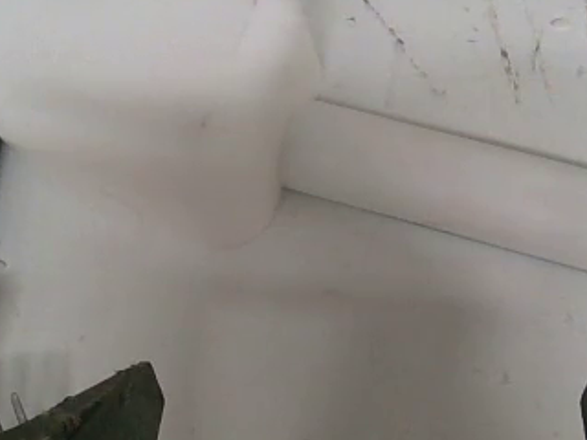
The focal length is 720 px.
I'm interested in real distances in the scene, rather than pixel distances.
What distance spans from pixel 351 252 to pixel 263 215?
1.02 inches

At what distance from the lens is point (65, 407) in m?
0.113

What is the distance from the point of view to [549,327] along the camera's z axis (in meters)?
0.179

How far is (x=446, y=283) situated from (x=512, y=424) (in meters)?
0.040

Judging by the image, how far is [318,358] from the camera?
185 millimetres

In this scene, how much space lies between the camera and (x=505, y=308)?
18.2 centimetres

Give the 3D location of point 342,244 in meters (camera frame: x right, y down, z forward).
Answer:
(0.013, 0.007, 0.196)

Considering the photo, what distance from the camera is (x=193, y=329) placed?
19.4cm

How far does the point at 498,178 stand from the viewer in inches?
7.24

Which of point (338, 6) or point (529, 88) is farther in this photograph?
point (338, 6)

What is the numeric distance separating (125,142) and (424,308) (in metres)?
0.085

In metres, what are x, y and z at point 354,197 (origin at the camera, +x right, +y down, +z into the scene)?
(0.017, -0.006, 0.194)

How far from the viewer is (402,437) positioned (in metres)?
0.174

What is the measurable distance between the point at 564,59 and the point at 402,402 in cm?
10.9

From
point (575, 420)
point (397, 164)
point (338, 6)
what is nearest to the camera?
point (575, 420)

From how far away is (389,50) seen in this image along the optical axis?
21.8 centimetres

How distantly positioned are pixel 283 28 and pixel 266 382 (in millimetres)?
89

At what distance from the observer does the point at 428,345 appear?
0.597 feet

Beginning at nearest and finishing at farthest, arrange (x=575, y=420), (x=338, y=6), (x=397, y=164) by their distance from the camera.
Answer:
(x=575, y=420), (x=397, y=164), (x=338, y=6)

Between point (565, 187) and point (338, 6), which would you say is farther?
point (338, 6)

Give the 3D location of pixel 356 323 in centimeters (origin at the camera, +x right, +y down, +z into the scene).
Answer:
(1.7, 2.7, 18.7)
